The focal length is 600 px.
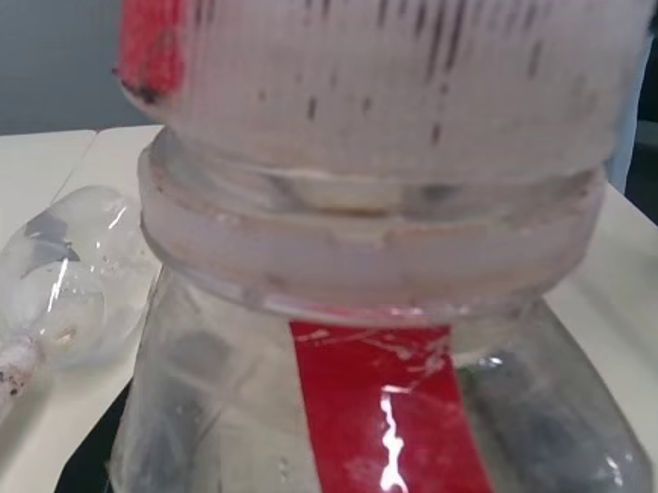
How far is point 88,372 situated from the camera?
272 mm

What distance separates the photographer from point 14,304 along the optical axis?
30.0cm

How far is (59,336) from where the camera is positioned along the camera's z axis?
28.7 centimetres

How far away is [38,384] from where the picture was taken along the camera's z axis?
26.7 cm

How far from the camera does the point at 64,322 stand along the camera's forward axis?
0.293m

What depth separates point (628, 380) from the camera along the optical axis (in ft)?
0.898

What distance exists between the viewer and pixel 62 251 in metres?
0.324

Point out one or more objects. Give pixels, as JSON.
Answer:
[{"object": "wine glass", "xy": [61, 300]}]
